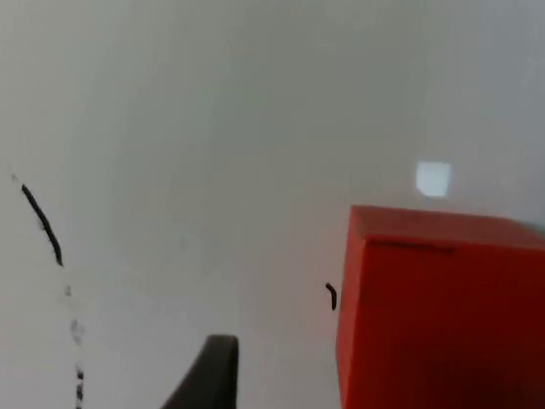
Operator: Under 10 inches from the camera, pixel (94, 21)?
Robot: Yes.
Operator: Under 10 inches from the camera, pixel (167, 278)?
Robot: Yes.
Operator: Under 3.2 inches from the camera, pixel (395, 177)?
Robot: No.
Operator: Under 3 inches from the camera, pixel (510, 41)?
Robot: No.
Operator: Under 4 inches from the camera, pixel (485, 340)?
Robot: No.
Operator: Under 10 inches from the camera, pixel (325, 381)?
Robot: Yes.
